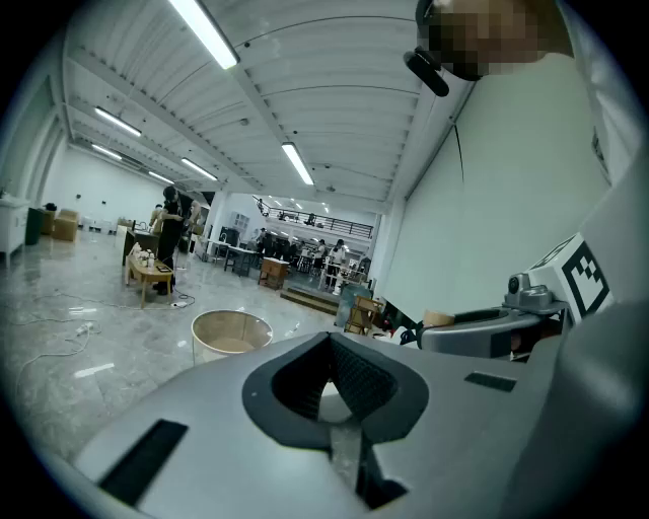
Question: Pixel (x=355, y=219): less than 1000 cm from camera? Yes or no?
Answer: Yes

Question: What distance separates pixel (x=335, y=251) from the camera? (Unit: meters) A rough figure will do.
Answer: It's 4.13 m away.

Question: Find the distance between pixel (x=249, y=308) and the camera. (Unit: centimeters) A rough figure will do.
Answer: I'd say 230 cm.

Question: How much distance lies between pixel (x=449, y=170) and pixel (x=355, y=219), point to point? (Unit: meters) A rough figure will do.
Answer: That's roughly 4.14 m.

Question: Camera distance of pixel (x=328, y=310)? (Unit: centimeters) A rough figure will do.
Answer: About 313 cm from the camera.

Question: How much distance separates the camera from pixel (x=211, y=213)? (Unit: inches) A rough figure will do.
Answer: It's 178 in away.

